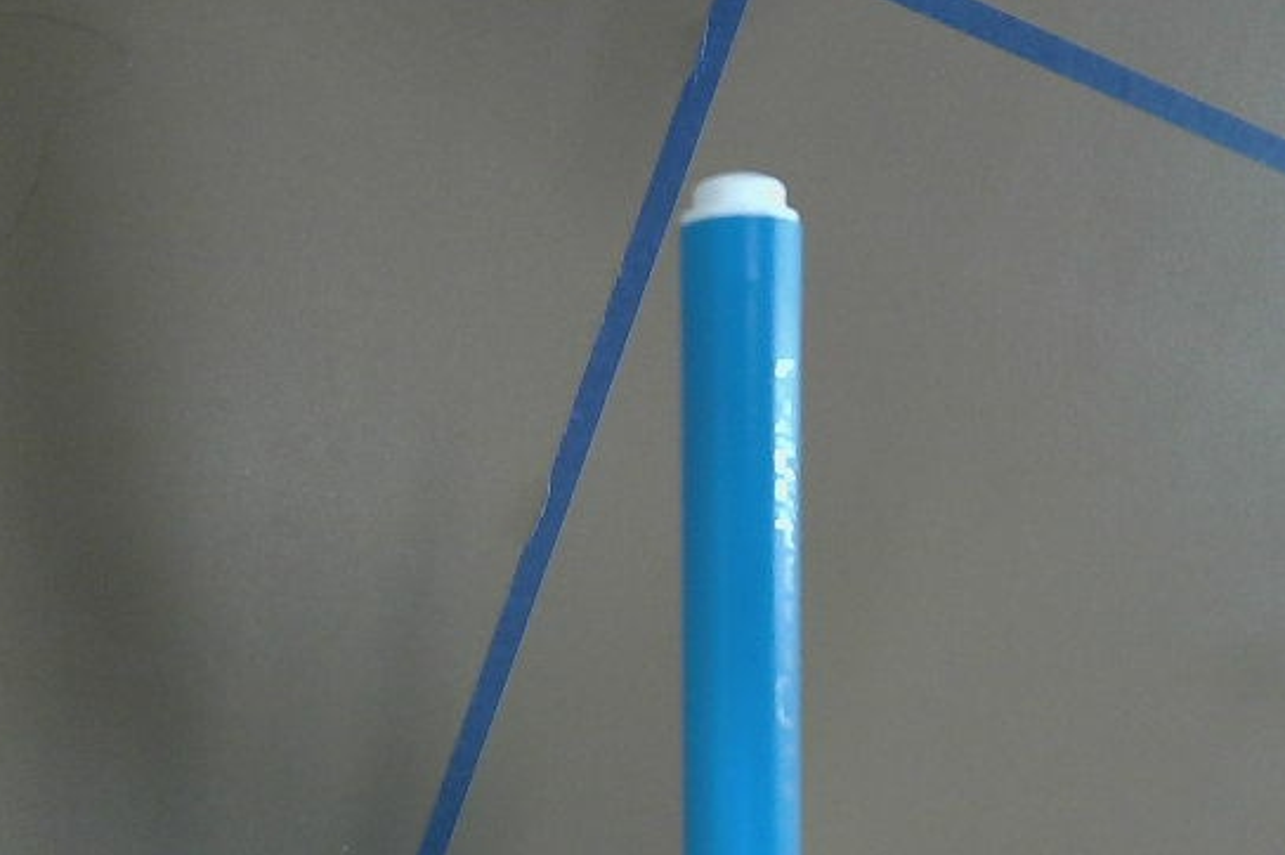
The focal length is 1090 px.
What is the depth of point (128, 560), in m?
0.352
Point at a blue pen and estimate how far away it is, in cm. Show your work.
Location: (740, 235)
Opposite edges: (683, 590), (799, 590)
Size in pixels = 799 − 683 = 116 px
Actual size ≈ 1.4 cm
Depth = focal length × actual size ÷ size in pixels = 1090 × 1.4 ÷ 116 = 13.2 cm
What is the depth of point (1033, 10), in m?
0.351
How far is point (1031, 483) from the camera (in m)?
0.420
